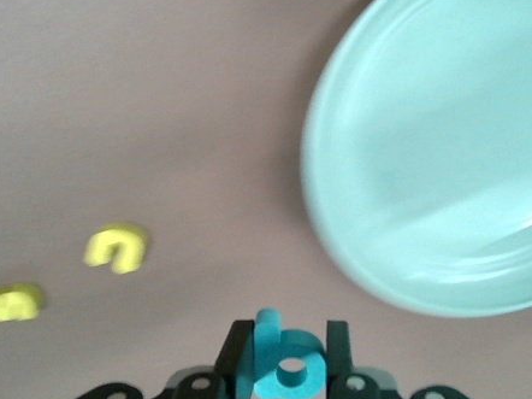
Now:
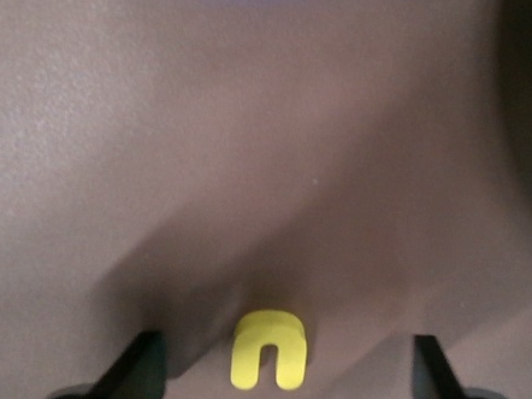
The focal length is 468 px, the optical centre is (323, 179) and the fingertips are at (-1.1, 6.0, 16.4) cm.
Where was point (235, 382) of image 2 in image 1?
[85, 262]
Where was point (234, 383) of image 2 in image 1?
[84, 262]
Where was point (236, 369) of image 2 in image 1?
[90, 253]
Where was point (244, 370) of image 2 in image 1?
[95, 256]
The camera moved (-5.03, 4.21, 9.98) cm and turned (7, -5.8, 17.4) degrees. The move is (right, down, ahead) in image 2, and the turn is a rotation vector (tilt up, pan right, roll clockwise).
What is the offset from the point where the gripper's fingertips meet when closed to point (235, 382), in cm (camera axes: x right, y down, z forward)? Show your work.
Same point in image 1: (85, 262)
Lens distortion: small
Corrected for the turn = (85, 262) rotated by (-7, 5.8, -17.4) degrees = (177, 378)
Parallax in x = 177 - 235 = -58 px
Pixels from centre = 177 - 323 = -146 px
Depth = (focal length * move right - pixels from centre * move ahead) / parallax = (468 * (-5.03) - (-146) * 9.98) / (-58) = (-2354.04 - (-1457.08)) / (-58) = -896.96 / (-58) = 15.5 cm
Right of the camera = (x - centre x) * depth / focal length = (235 - 323) * 15.5 / 468 = -2.9 cm
Down from the camera = (y - centre y) * depth / focal length = (382 - 179) * 15.5 / 468 = 6.7 cm
Offset = (right, down, depth) - fingertips = (-2.9, 6.7, 15.5) - (-1.1, 6.0, 16.4) = (-1.8, 0.7, -0.9) cm
Between the fingers? yes
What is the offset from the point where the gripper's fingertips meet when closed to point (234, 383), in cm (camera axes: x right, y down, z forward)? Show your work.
Same point in image 1: (84, 262)
Lens distortion: small
Corrected for the turn = (84, 262) rotated by (-7, 5.8, -17.4) degrees = (176, 378)
Parallax in x = 176 - 234 = -58 px
Pixels from centre = 176 - 323 = -147 px
Depth = (focal length * move right - pixels from centre * move ahead) / parallax = (468 * (-5.03) - (-147) * 9.98) / (-58) = (-2354.04 - (-1467.06)) / (-58) = -886.98 / (-58) = 15.3 cm
Right of the camera = (x - centre x) * depth / focal length = (234 - 323) * 15.3 / 468 = -2.9 cm
Down from the camera = (y - centre y) * depth / focal length = (383 - 179) * 15.3 / 468 = 6.7 cm
Offset = (right, down, depth) - fingertips = (-2.9, 6.7, 15.3) - (-1.1, 6.0, 16.4) = (-1.8, 0.7, -1.1) cm
Between the fingers? yes
